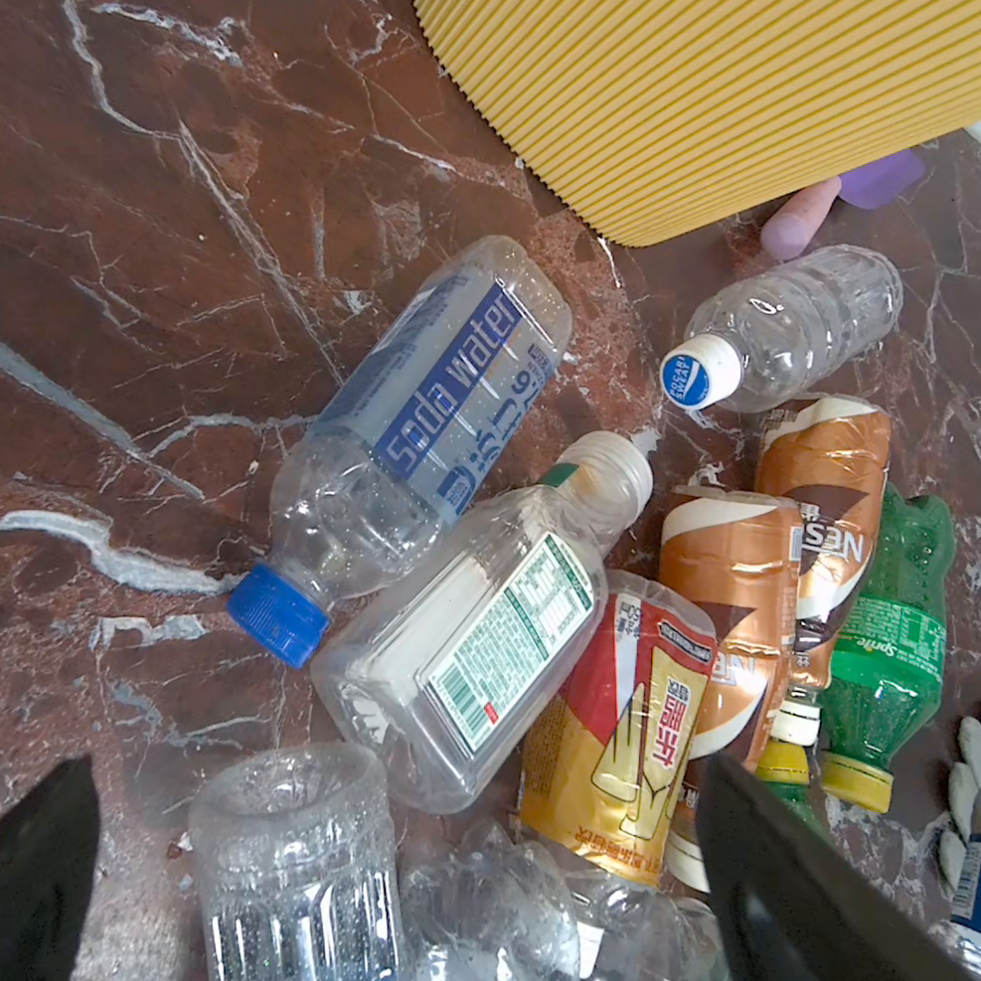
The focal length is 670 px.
Across the image, toward the green-printed label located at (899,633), which way does the blue-labelled bottle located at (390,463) need to go? Left or right? -> right
In the image, to move the green-printed label to the blue-labelled bottle, is the direction down or up? -> up
Does the gripper undershoot the blue-labelled bottle with its fingertips when it advances 30 cm in its pointing direction? -> no
